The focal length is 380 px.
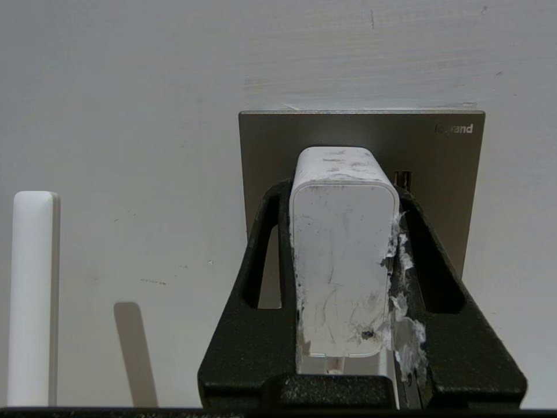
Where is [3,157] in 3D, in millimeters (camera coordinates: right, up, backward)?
(-133, 25, -194)

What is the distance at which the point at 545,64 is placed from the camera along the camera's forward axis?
13.7 centimetres

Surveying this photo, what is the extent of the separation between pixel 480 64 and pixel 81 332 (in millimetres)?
238

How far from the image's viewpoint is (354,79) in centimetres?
15.2

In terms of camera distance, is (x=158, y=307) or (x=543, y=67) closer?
(x=543, y=67)

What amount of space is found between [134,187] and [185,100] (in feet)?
0.16

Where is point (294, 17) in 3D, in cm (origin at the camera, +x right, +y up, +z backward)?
(0.6, 7.5, -14.9)

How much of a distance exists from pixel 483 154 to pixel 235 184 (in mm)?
106

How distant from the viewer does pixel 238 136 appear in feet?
0.55

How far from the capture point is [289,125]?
155mm

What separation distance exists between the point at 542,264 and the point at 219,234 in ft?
0.48

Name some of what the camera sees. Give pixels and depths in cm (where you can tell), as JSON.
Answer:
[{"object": "grey wall socket", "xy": [362, 130], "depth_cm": 15.0}, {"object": "adapter", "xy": [342, 256]}]

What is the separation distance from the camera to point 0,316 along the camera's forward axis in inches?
8.93

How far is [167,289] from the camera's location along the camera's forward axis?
0.20m

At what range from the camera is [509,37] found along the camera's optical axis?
137 millimetres

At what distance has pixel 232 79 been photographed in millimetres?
162
